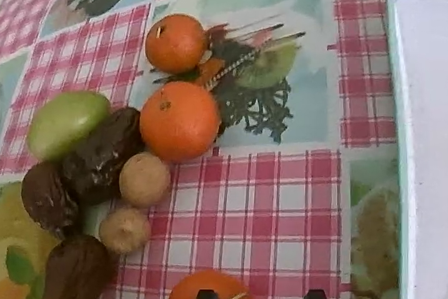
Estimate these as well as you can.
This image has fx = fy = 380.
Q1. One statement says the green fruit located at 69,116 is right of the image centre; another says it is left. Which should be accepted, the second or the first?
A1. the second

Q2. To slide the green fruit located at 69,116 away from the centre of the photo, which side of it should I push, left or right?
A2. right

